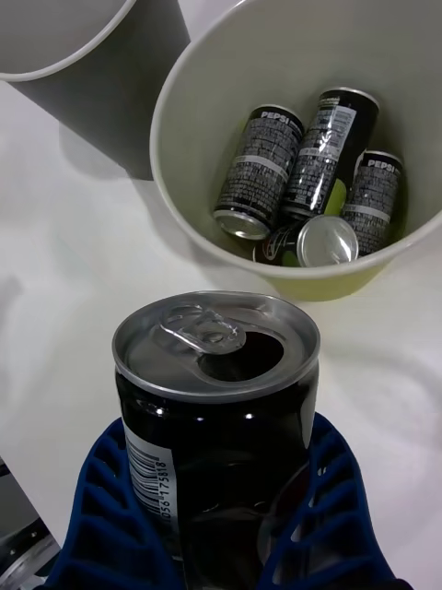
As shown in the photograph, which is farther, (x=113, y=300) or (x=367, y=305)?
(x=113, y=300)

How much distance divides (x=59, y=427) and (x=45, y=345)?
4.51 inches

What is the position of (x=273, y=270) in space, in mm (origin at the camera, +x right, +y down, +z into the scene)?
(31, -15, 201)

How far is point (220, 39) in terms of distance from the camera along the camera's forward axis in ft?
0.846

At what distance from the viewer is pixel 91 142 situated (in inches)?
16.93

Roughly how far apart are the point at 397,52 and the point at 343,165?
0.081 m

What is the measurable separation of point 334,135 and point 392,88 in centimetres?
5.8

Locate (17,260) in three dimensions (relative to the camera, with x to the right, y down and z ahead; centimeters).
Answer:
(-30.8, -5.8, 55.5)

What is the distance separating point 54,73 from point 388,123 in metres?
0.283

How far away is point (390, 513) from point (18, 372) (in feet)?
1.620

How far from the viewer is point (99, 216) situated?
0.524 m

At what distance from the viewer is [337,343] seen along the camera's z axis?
0.395 meters

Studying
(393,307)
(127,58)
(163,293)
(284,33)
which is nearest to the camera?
(284,33)

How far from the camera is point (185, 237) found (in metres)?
0.474

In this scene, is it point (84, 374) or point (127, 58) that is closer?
point (127, 58)

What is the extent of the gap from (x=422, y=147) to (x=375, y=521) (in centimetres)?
34.7

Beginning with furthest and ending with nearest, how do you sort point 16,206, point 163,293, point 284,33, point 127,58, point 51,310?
1. point 16,206
2. point 51,310
3. point 163,293
4. point 127,58
5. point 284,33

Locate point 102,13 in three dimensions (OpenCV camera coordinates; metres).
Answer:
(-0.135, -0.336, 0.422)

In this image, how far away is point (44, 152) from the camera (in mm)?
583

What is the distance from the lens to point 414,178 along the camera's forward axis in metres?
0.305

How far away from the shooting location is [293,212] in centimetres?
29.0

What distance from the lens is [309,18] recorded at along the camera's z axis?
25.6cm

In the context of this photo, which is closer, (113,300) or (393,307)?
(393,307)
